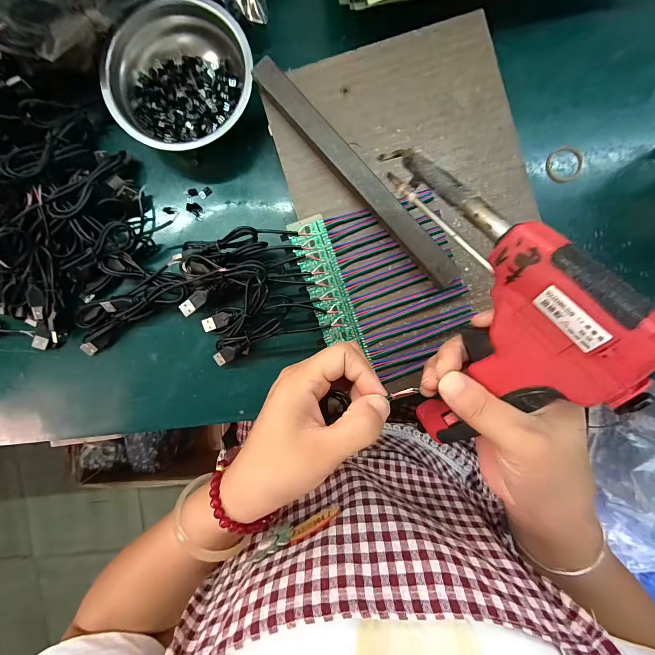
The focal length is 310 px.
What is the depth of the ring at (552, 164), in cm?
29.3
